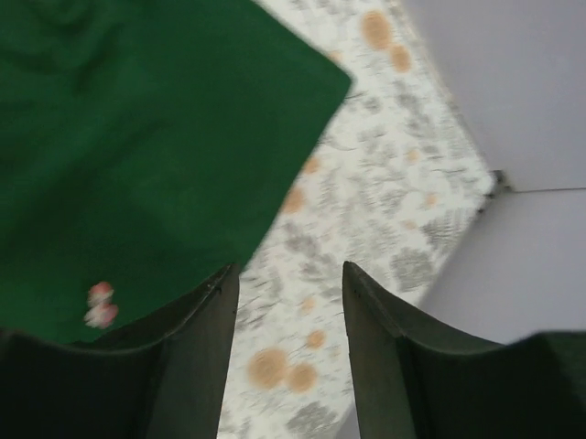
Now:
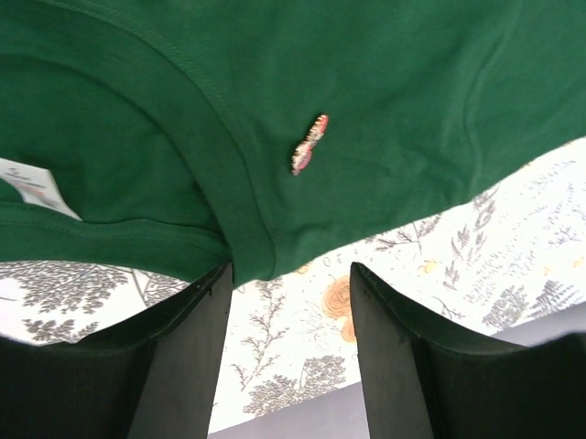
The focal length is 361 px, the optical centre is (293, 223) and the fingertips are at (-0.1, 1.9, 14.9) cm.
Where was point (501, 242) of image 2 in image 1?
[345, 246]
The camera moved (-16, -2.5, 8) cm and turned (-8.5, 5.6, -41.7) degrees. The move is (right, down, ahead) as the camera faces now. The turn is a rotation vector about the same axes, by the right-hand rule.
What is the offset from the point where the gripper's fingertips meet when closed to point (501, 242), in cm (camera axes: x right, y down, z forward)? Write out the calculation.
Same point in image 1: (345, 246)
Lens distortion: small
Corrected for the turn = (345, 246) rotated by (8.5, -5.6, 41.7) degrees = (303, 213)
Disparity in x = 303 - 501 = -198 px
Pixels from centre = 303 - 293 = 10 px
Depth = (focal length * move right - pixels from centre * move ahead) / disparity = (361 * (-16) - 10 * 8) / (-198) = (-5776 - 80) / (-198) = -5856 / (-198) = 29.6 cm
Right of the camera ~ 17.2 cm
Down from the camera ~ 1.6 cm
From the fingertips = (right, down, depth) - fingertips = (17.2, 1.6, 29.6) - (-0.1, 1.9, 14.9) = (17.3, -0.3, 14.7) cm
Is that point where the fingertips would close? no
